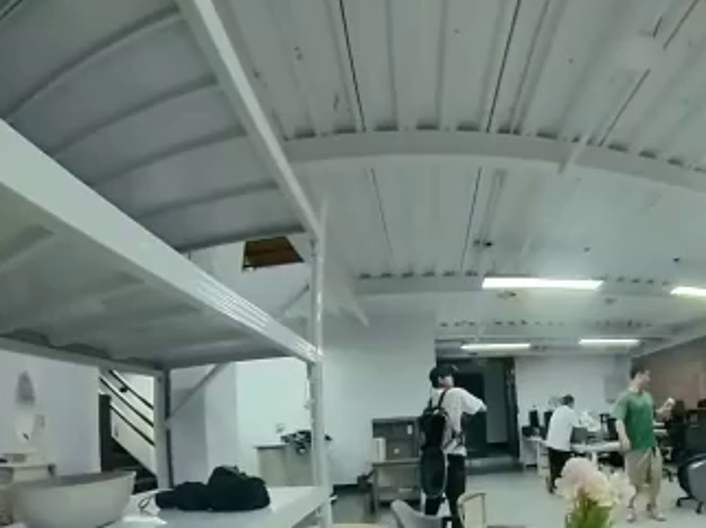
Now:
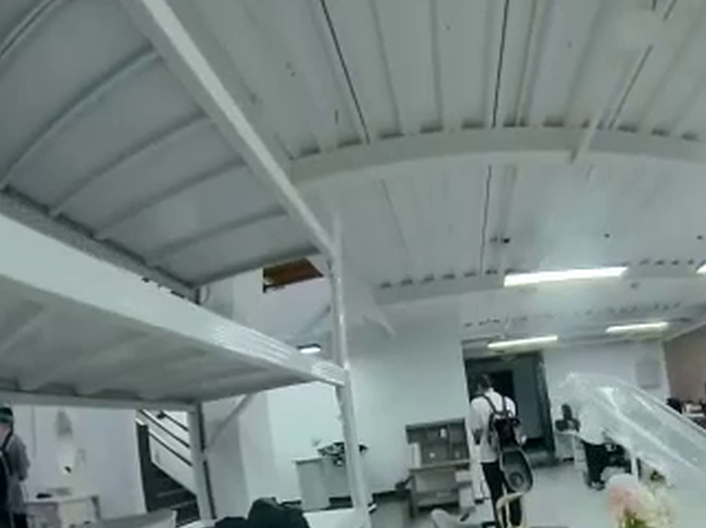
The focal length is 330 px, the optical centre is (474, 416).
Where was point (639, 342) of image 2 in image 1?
[609, 357]
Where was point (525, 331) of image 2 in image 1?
[498, 336]
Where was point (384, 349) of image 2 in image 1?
[358, 340]
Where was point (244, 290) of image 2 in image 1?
[224, 264]
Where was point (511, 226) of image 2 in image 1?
[495, 231]
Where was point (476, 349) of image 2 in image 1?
[450, 349]
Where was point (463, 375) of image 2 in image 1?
[434, 373]
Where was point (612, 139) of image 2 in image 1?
[601, 155]
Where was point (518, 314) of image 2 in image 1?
[493, 318]
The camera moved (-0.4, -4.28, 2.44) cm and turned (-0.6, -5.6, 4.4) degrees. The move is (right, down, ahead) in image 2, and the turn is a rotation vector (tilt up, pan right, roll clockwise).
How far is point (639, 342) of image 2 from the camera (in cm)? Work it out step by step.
Same point in image 1: (609, 357)
Lens distortion: too large to triangulate
Estimated depth ~ 477.8 cm
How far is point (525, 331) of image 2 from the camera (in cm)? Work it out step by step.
Same point in image 1: (498, 336)
Lens distortion: small
Without the rotation = (498, 336) rotated by (0.6, 5.6, -4.4) degrees = (524, 329)
Shift in y = 329 - 331 = -2 px, too small to triangulate
Estimated depth ~ 455.2 cm
